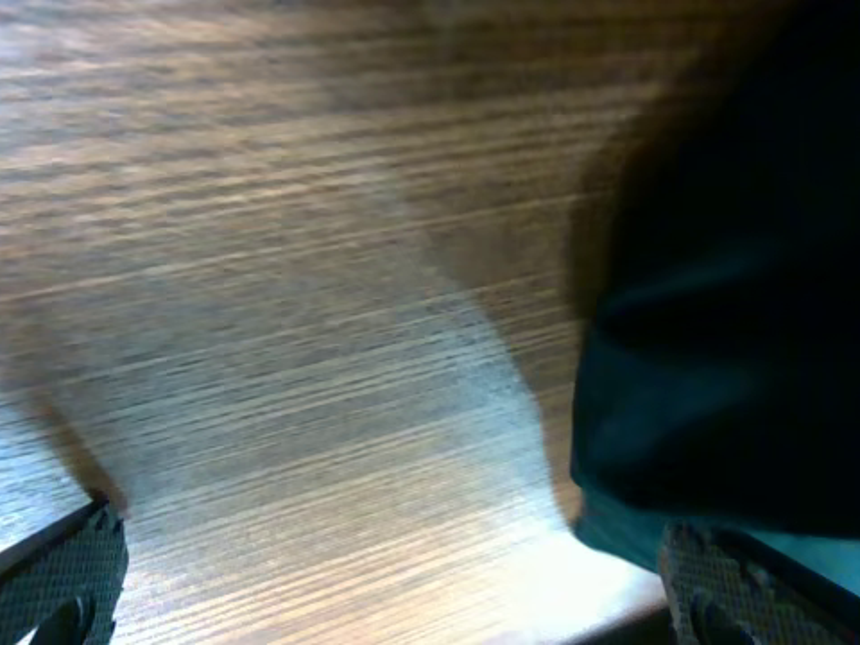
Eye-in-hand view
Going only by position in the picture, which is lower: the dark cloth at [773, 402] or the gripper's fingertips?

the gripper's fingertips

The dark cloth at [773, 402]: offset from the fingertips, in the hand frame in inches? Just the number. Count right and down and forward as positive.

(2.6, -0.6, 0.5)

